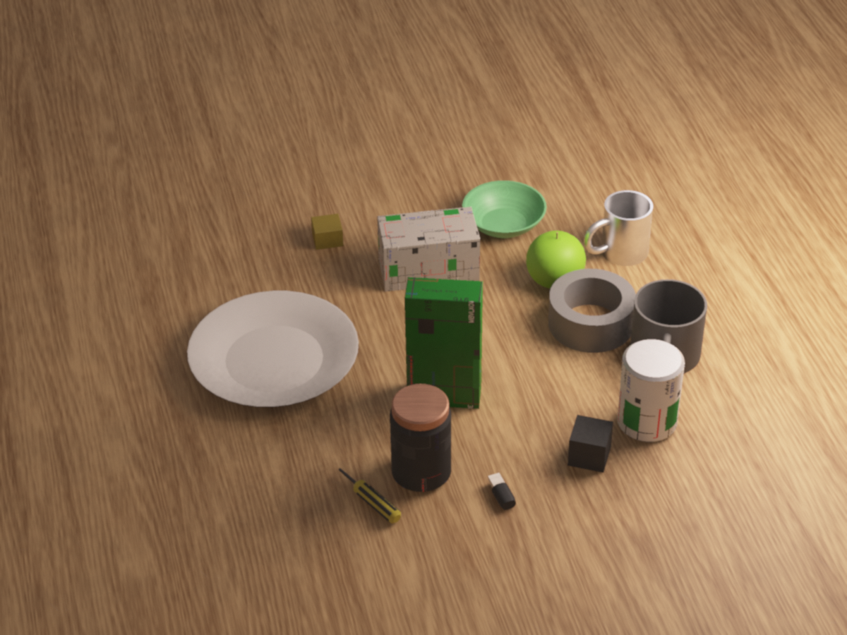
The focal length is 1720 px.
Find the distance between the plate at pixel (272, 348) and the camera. 7.4 ft
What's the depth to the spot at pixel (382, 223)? 7.6 ft
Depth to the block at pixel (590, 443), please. 6.7 ft
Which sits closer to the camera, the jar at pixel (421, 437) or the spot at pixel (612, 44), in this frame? the jar at pixel (421, 437)
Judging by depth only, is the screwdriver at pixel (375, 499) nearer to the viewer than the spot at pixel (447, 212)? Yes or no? yes
